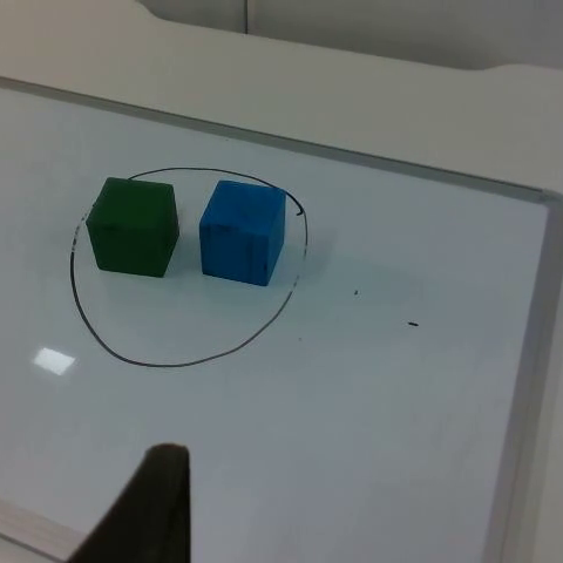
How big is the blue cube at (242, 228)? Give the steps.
True size: about 6.9 cm
Edges: (232, 279), (251, 184)
Size in pixels = sqrt((251 - 232)^2 + (279 - 184)^2) = 97 px
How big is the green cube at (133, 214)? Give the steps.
True size: about 6.6 cm
Edges: (127, 272), (137, 181)
Size in pixels = sqrt((137 - 127)^2 + (272 - 181)^2) = 92 px
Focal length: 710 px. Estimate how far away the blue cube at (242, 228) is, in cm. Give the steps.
Distance = focal length * true size / size in pixels = 710 * 6.9 / 97 = 50.5 cm
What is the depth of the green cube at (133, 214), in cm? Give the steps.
Distance = focal length * true size / size in pixels = 710 * 6.6 / 92 = 50.9 cm
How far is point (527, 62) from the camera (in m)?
0.711
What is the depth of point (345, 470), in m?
0.413
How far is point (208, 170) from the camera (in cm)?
60.4
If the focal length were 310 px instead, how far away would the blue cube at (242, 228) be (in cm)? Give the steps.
Distance = focal length * true size / size in pixels = 310 * 6.9 / 97 = 22.1 cm
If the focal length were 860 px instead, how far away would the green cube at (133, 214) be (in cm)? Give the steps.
Distance = focal length * true size / size in pixels = 860 * 6.6 / 92 = 61.7 cm
